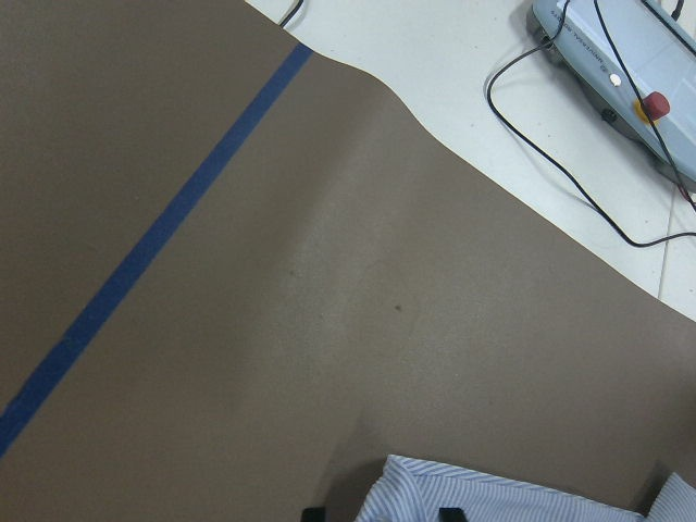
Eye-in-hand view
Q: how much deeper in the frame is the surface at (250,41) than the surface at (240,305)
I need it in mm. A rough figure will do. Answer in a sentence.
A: I'd say 55 millimeters.
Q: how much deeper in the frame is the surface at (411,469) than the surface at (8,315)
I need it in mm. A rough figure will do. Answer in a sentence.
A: I'd say 42 millimeters.
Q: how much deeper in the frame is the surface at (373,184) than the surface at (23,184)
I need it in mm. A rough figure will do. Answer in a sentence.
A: I'd say 73 millimeters.
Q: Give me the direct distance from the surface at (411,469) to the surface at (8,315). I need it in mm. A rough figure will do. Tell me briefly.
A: ~187 millimeters
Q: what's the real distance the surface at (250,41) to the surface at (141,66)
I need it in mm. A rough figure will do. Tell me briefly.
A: Estimated: 65 millimeters.
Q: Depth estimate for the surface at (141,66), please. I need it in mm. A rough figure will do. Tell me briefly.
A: 260 millimeters from the camera.
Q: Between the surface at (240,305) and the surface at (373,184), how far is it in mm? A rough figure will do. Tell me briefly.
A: Close to 107 millimeters.
